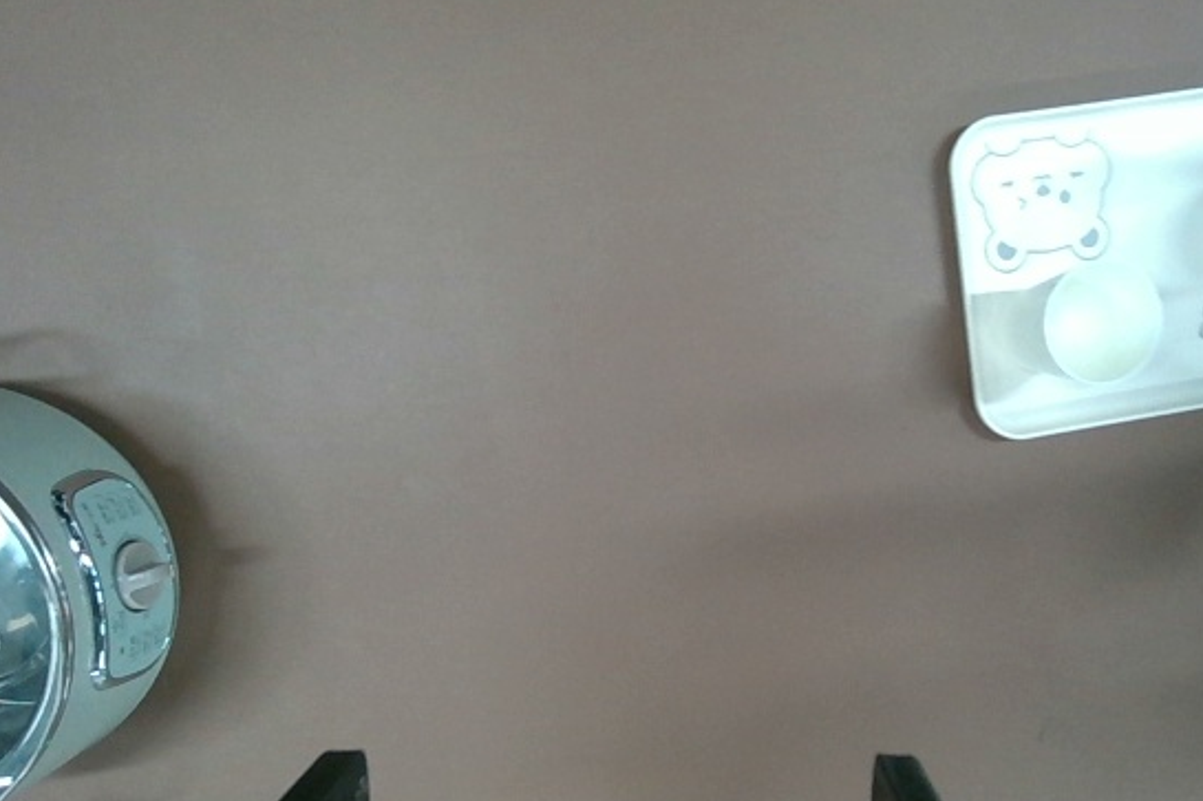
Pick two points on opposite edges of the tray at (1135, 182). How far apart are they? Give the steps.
Actual size ≈ 22.4 cm
Opposite edges: (1150, 96), (1193, 409)
Size in the image = √((1193 − 1150)² + (409 − 96)²) = 316 px
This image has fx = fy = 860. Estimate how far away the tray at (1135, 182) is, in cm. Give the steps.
Depth = focal length × actual size ÷ size in the image = 860 × 22.4 ÷ 316 = 61.0 cm
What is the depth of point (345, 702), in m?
0.59
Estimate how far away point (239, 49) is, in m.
0.53
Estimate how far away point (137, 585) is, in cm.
47.7
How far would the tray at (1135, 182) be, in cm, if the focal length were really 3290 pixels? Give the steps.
Depth = focal length × actual size ÷ size in the image = 3290 × 22.4 ÷ 316 = 233.2 cm
